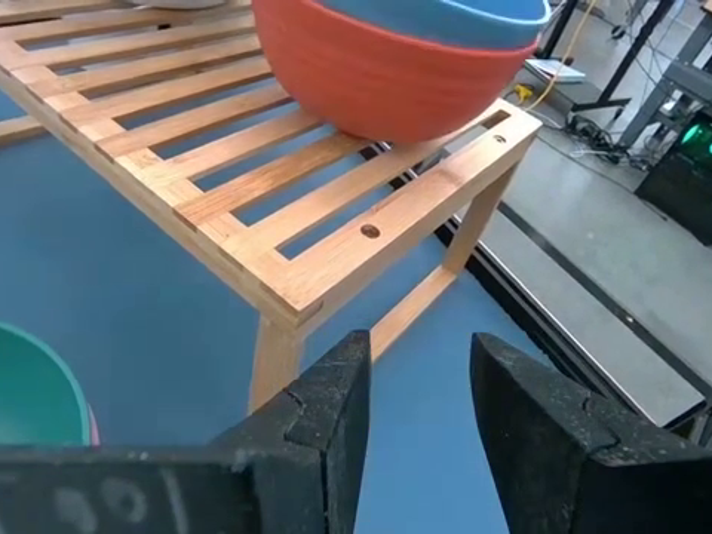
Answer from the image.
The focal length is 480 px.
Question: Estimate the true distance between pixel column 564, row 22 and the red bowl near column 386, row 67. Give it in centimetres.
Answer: Approximately 370.8 cm.

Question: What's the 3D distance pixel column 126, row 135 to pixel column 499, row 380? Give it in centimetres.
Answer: They're about 20.7 cm apart.

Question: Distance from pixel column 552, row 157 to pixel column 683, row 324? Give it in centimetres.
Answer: About 115.5 cm.

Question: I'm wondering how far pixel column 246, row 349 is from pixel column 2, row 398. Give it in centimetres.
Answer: 14.6 cm

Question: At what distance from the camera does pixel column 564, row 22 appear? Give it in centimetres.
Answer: It's about 324.9 cm away.

